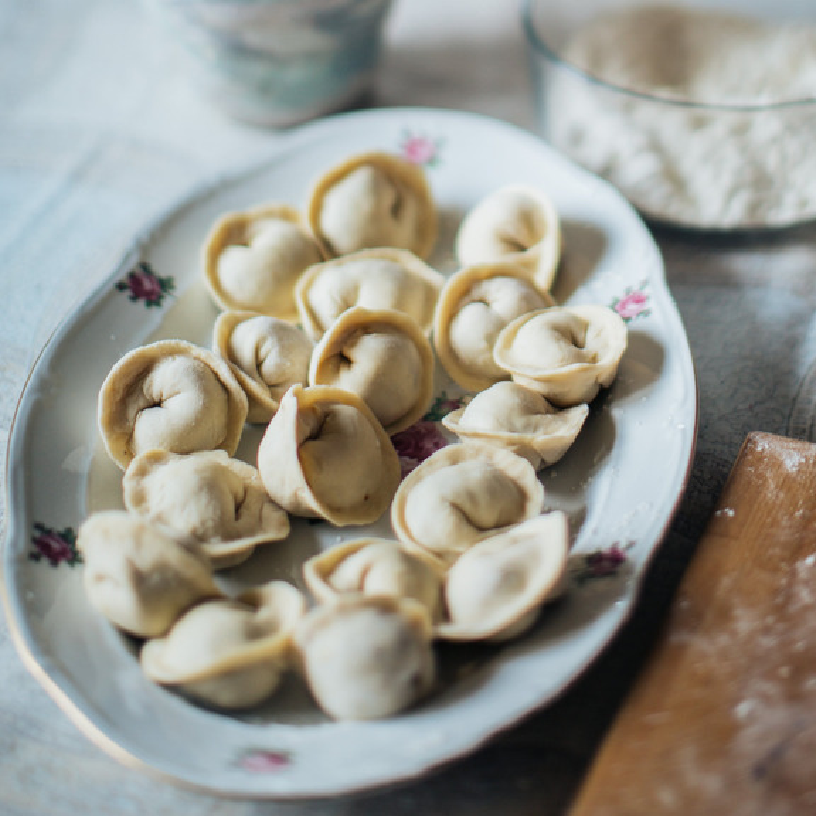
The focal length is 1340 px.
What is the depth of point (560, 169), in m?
0.50
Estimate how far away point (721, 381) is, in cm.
46.4
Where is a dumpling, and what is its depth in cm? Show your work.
Position in the image: (206, 502)
Edges: (126, 469), (288, 534)
Size in the image = √((288 - 126)² + (534 - 469)²) = 175 px
Real size ≈ 4.9 cm
Depth = focal length × real size / size in the image = 1340 × 4.9 / 175 = 37.5 cm
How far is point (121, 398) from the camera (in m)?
0.40
